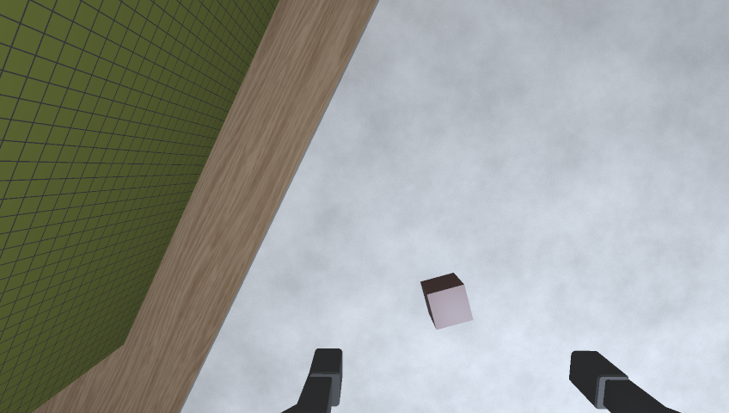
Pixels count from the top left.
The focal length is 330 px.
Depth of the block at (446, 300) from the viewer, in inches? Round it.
Roughly 11 inches from the viewpoint.
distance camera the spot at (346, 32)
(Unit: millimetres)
Maybe 903 millimetres.
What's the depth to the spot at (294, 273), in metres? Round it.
The spot at (294, 273) sits about 0.30 metres away.
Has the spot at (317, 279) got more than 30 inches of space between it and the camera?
nope
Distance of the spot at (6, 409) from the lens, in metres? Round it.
Estimated at 0.63 metres.
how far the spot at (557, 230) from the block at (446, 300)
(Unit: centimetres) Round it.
~12 centimetres
